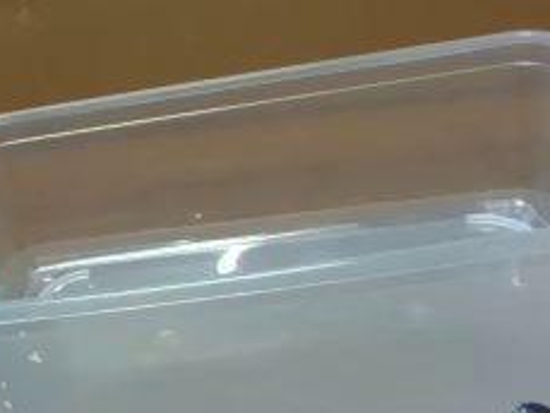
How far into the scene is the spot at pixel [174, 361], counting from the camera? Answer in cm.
28.7cm.
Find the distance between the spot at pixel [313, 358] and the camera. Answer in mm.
296mm.
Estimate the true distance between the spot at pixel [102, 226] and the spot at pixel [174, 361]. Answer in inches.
7.4in.
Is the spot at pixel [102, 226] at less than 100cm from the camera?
Yes.
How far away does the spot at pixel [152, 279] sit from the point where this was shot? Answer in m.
0.440m.
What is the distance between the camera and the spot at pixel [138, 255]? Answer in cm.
45.9cm.
